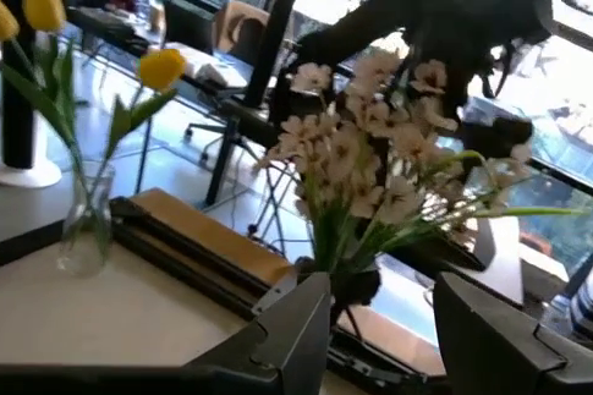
Operator: The green leaf at pixel (144, 110), relative to the gripper: left side or right side?
Robot: left
Operator: How far is the green leaf at pixel (144, 110) beyond where the jaws currently end, along the gripper axis?
Robot: 33 centimeters
